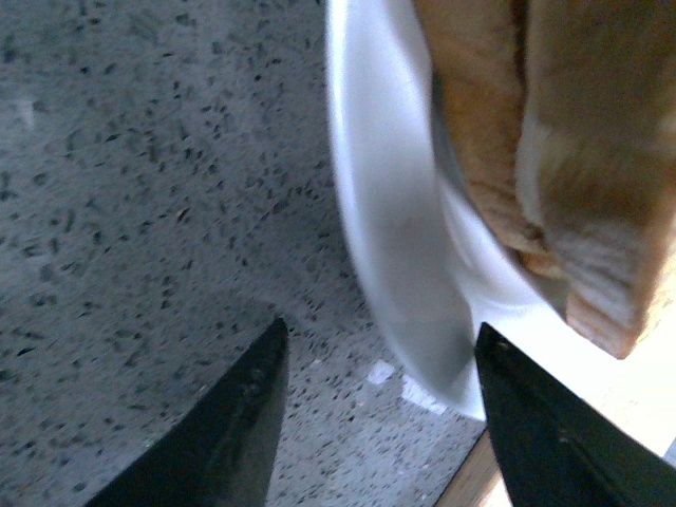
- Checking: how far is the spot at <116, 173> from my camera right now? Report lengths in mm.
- 71 millimeters
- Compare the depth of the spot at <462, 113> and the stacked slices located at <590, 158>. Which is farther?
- the spot at <462, 113>
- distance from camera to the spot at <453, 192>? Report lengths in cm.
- 10.1 centimeters
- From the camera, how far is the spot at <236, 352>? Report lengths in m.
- 0.097 meters
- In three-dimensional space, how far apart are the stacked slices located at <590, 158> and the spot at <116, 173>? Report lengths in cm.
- 7.2 centimeters
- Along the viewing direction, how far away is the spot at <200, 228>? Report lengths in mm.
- 83 millimeters
